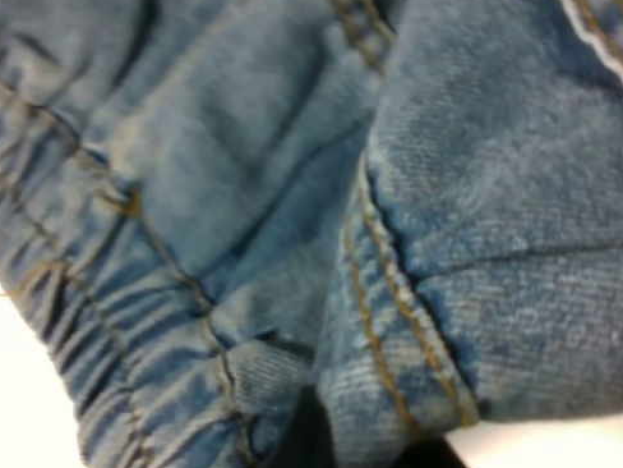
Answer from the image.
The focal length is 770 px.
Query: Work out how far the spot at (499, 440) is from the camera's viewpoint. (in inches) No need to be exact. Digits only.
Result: 8
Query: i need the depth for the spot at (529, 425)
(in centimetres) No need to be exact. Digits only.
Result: 19
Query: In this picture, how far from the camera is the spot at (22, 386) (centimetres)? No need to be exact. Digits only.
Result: 23
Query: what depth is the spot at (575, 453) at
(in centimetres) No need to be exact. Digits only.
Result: 19
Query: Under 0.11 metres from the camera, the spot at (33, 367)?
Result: Nope
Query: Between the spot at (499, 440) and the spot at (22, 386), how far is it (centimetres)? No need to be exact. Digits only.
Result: 14
